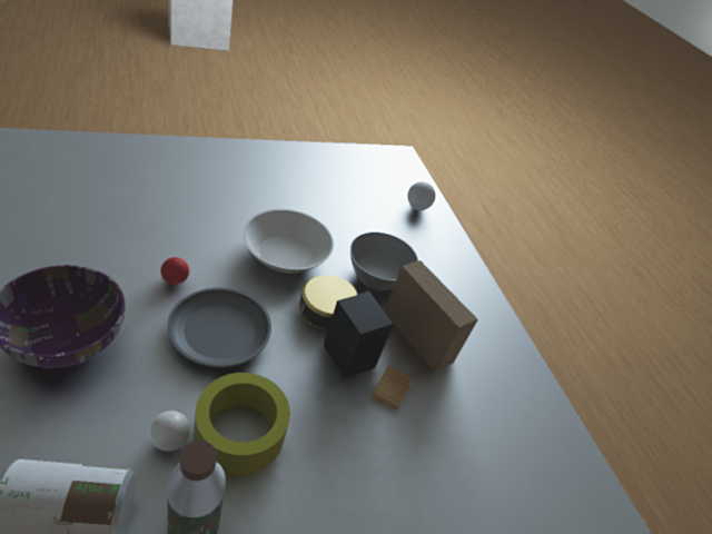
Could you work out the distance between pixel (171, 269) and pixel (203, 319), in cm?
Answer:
8 centimeters.
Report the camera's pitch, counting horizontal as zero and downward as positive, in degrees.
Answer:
41°.
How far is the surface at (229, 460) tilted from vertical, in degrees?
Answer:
0°.
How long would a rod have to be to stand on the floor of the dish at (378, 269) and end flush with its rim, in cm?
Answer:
4 centimeters.
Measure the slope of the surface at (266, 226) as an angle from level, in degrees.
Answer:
50°.
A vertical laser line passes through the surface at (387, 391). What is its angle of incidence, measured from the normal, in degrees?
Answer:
0°.
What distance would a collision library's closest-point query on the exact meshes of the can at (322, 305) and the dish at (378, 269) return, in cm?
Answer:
3 centimeters.
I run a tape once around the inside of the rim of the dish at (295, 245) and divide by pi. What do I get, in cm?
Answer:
14 centimeters.
